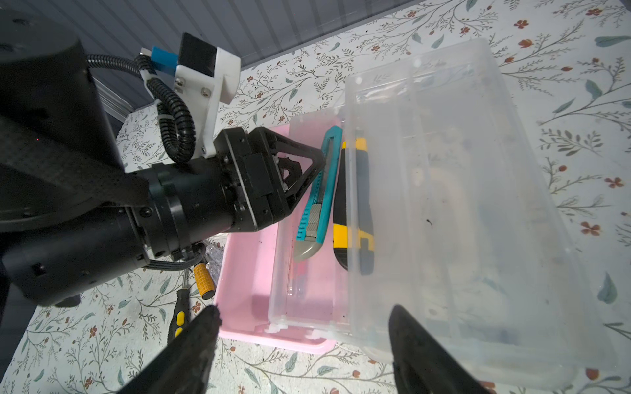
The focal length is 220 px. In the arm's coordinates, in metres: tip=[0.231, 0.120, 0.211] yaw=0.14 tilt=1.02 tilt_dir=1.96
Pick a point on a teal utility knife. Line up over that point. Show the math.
Teal utility knife: pixel (314, 220)
Going straight down, the gripper lands at: (367, 320)
Gap right in the image: about -0.030 m
Gap up in the image: about 0.087 m
Image right, in the arm's axes = (cos(yaw), sin(yaw)) = (cos(0.14), sin(0.14)) = (0.990, 0.140)
Image up, in the arm's axes = (-sin(yaw), cos(yaw)) = (-0.140, 0.990)
Move = gap right * image right + gap up * image up = -0.030 * (0.990, 0.140) + 0.087 * (-0.140, 0.990) = (-0.042, 0.082) m
Goal = tip + move = (0.231, 0.120) + (-0.042, 0.082) = (0.189, 0.202) m
Length of the move = sqrt((-0.042)^2 + 0.082^2) = 0.092 m
Already lined up (within 0.02 m)? 0.092 >= 0.02, so no
